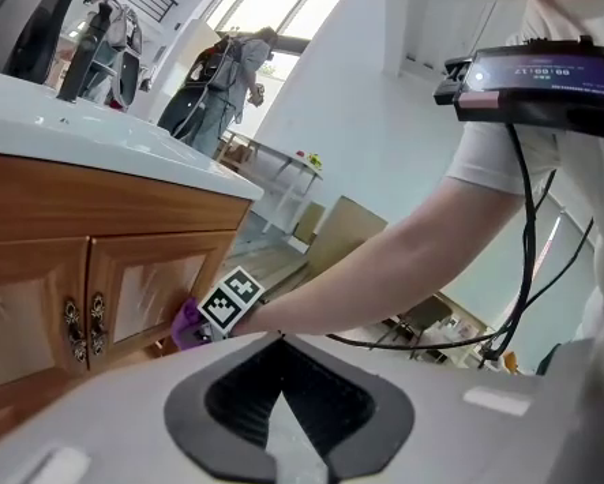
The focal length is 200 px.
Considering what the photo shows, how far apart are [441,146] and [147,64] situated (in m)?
6.104

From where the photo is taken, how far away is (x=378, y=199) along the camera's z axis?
2.404 meters

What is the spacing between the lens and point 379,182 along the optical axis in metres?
2.375

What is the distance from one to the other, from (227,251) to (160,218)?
0.228m

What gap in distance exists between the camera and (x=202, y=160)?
0.408 meters

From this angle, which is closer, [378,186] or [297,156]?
[297,156]

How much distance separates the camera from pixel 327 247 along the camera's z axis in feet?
8.498

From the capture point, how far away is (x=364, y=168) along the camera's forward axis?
94.46 inches

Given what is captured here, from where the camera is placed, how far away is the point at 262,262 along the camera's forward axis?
1.641m

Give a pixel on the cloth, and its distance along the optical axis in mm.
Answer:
(184, 322), 355 mm

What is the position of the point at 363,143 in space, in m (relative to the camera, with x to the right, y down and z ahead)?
(0.777, -1.206, 2.364)

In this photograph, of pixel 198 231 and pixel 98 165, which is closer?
pixel 98 165

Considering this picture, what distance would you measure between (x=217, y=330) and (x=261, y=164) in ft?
8.346

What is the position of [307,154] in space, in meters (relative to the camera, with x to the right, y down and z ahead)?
(0.085, -1.140, 2.556)

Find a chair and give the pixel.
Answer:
(57, 0)

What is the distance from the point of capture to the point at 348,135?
239.7cm

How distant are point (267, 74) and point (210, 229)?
150.37 inches

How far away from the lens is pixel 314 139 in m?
2.512

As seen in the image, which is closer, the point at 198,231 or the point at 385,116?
the point at 198,231
